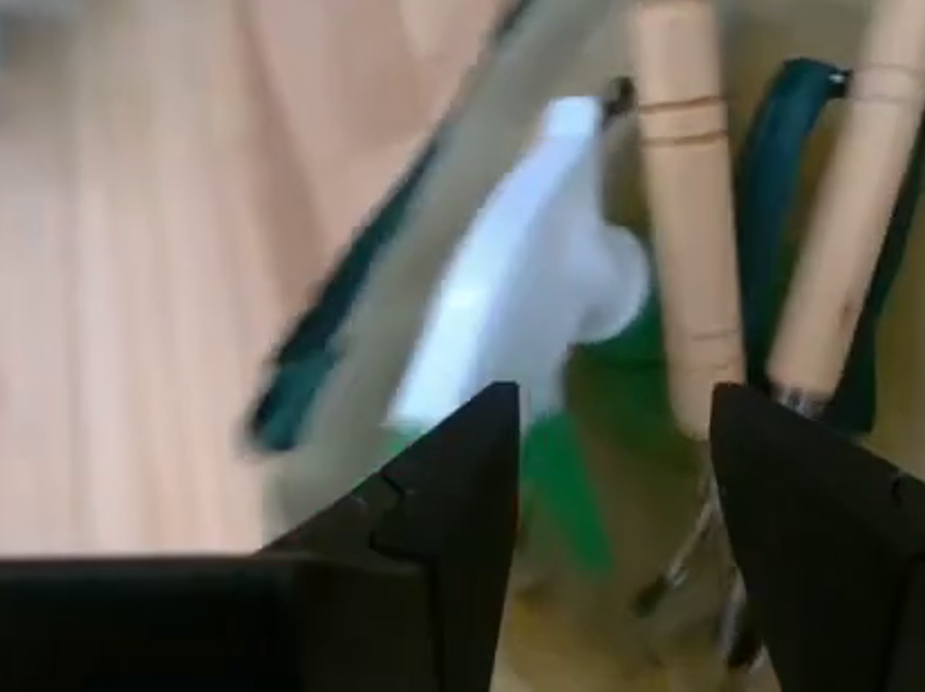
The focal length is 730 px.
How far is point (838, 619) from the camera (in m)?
0.069
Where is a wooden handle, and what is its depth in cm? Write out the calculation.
Location: (675, 21)
Endpoints: (653, 220), (731, 213)
Apparent size = sqrt((731 - 653)^2 + (220 - 213)^2) = 78 px
Physical size ≈ 1.7 cm
Depth = focal length * physical size / apparent size = 730 * 1.7 / 78 = 15.9 cm
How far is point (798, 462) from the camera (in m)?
0.077
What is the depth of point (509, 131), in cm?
16.5
